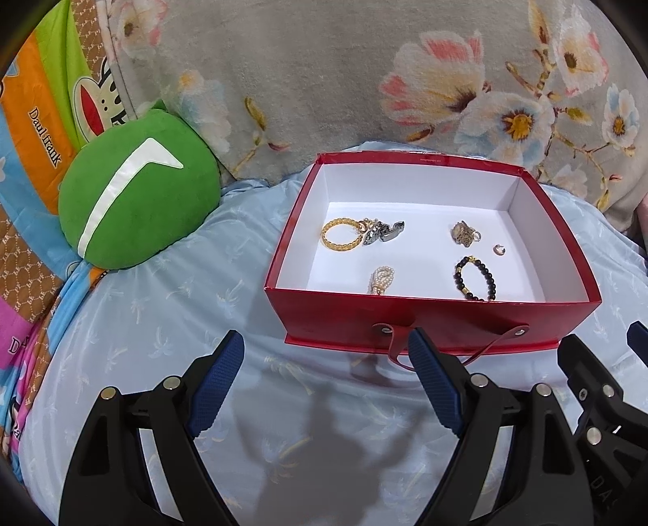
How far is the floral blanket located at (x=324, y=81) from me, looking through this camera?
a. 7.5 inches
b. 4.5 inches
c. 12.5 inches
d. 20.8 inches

c

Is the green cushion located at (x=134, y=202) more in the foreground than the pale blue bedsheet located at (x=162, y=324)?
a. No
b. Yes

a

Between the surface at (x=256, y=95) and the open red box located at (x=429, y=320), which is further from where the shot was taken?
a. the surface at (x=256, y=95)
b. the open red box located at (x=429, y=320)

a

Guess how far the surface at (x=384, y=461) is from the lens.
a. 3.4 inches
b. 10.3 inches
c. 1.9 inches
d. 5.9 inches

d

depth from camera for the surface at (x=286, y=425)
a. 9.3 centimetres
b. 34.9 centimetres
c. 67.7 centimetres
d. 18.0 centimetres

d

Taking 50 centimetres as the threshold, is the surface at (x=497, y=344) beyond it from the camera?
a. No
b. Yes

a

